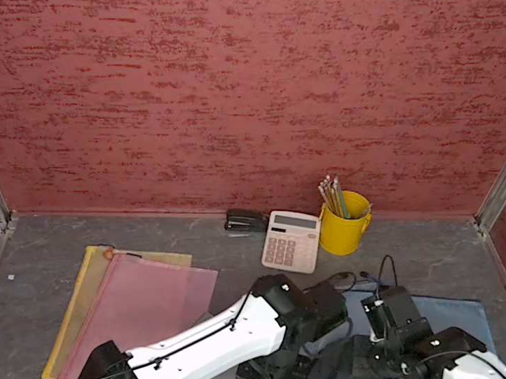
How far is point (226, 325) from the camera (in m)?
0.563
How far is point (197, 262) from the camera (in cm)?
114.4
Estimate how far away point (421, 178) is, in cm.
117.4
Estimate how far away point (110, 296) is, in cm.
106.5
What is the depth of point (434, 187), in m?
1.190
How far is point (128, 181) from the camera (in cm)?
118.0
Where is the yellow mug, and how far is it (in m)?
(340, 234), 1.123 m
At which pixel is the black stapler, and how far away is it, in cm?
(238, 222), 120.4 cm
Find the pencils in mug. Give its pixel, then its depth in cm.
(331, 190), 105.6 cm
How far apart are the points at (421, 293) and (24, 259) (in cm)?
88.6
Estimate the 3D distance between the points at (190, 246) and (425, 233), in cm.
56.1
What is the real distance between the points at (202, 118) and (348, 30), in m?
0.320
